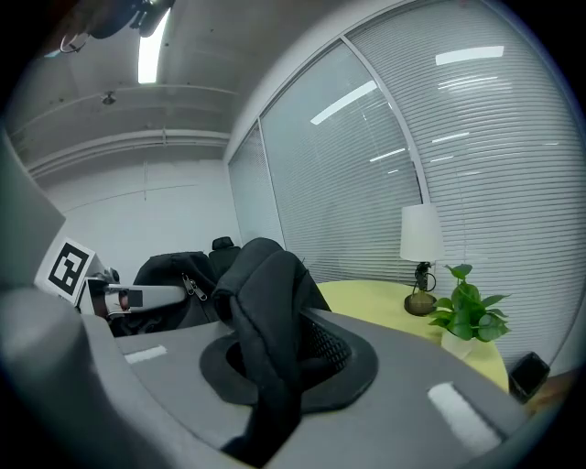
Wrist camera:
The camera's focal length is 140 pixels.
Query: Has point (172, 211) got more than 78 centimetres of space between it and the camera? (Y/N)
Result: Y
